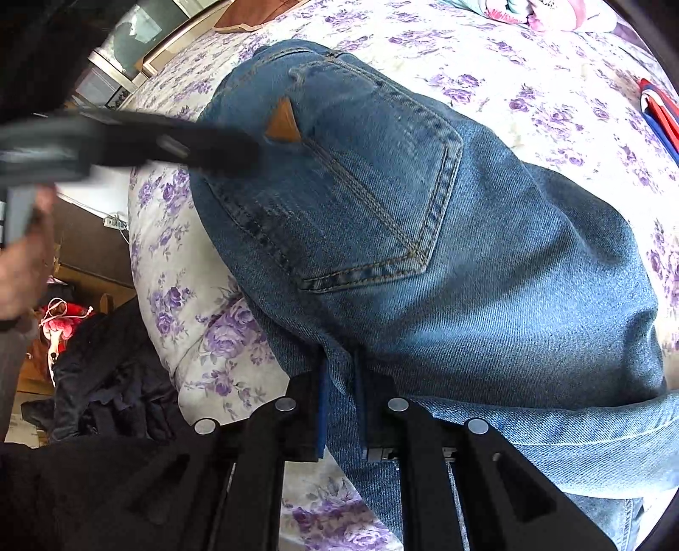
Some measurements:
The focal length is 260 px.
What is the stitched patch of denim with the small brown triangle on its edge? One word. Pocket
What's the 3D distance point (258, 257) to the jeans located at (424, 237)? 7.6 cm.
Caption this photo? A robotic gripper takes hold of folded blue denim on a floral sheet.
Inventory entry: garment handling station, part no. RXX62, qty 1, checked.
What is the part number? The part number is RXX62.
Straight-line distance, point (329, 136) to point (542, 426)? 15.6 cm.
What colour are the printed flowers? Purple
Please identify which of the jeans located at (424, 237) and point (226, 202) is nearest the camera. The jeans located at (424, 237).
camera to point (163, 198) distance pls 19.9 cm.
